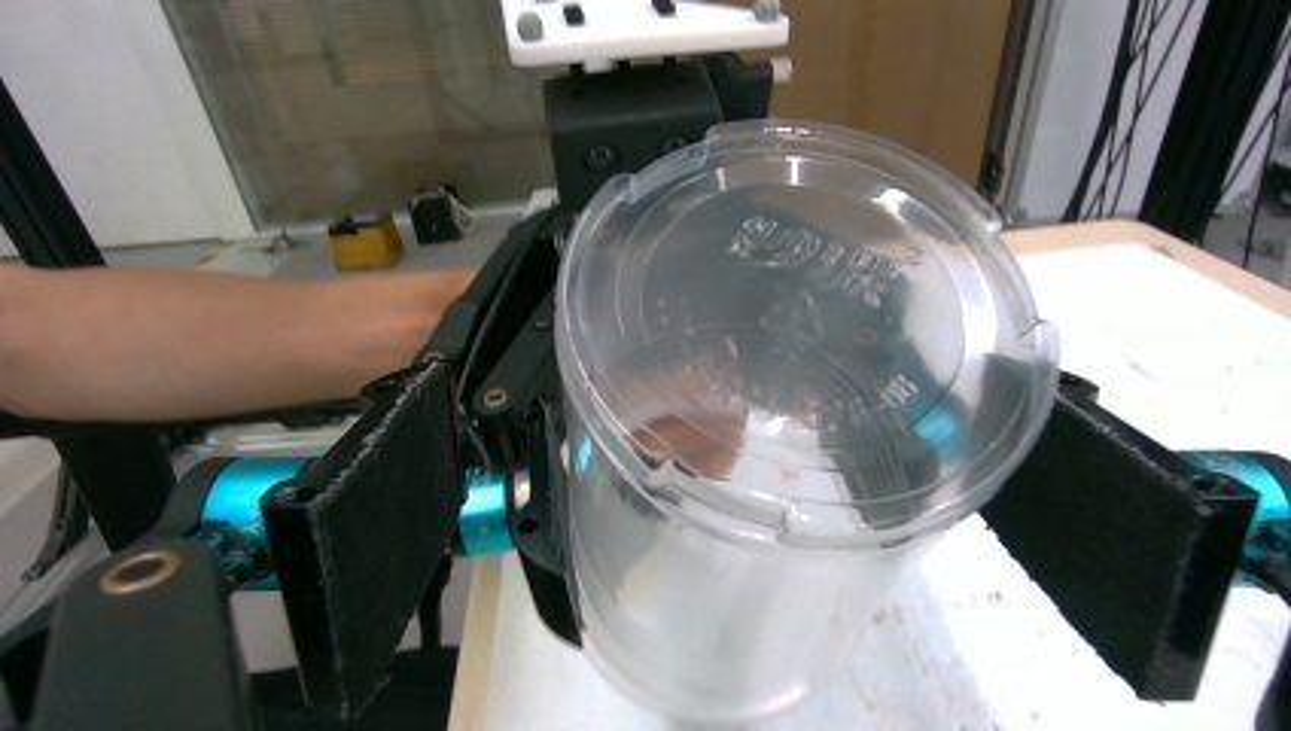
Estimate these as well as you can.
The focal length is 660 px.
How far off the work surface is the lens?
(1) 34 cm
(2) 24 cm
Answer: 2
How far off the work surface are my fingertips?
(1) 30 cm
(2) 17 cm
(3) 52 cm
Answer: 2
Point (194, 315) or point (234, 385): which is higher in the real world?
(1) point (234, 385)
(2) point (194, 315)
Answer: 2
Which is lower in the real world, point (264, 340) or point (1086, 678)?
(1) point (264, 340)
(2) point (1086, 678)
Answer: 2
